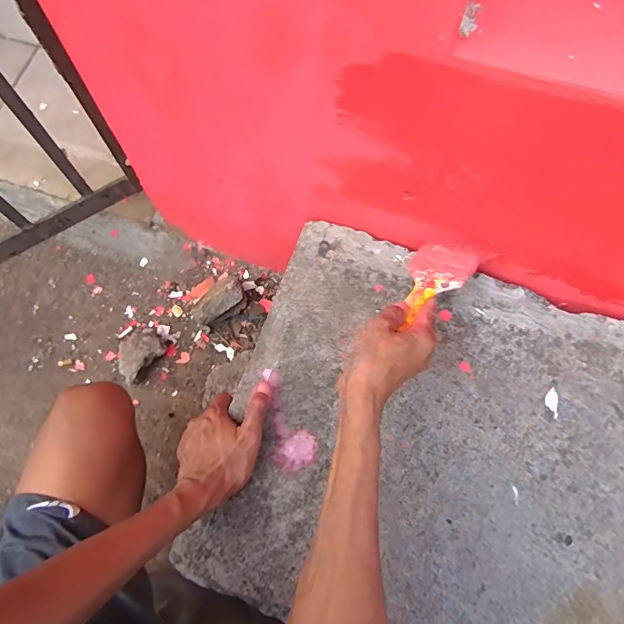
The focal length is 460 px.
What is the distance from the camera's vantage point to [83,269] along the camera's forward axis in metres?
0.80

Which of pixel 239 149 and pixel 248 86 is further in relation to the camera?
pixel 239 149

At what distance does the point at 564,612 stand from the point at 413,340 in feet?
0.95

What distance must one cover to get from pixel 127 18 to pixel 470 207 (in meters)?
0.35

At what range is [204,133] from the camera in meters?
0.50

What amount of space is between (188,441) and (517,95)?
0.42 m

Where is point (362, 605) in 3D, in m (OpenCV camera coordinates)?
(0.035, 0.203, 0.314)

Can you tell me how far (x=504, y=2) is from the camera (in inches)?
13.03

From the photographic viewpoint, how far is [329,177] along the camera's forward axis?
482 mm

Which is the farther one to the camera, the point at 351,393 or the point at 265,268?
the point at 265,268

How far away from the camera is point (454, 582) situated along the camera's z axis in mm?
428

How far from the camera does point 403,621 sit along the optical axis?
416 mm

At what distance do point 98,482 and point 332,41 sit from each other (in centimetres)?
46.9

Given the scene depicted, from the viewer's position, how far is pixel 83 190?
68.6 cm

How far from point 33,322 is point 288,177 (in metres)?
0.56

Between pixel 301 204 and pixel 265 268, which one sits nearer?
pixel 301 204

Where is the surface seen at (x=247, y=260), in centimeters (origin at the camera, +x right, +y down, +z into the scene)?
(-11.3, -8.9, 78.7)

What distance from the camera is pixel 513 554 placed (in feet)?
1.44

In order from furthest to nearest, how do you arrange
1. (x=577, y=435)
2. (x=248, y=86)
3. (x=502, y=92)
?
1. (x=577, y=435)
2. (x=248, y=86)
3. (x=502, y=92)

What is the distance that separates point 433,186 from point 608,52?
0.16 m

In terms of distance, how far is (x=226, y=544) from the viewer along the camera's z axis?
1.426ft

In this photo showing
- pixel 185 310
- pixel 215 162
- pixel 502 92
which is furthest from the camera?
pixel 185 310

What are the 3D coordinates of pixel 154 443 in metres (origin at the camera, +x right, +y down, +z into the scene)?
(-0.251, 0.210, 0.711)
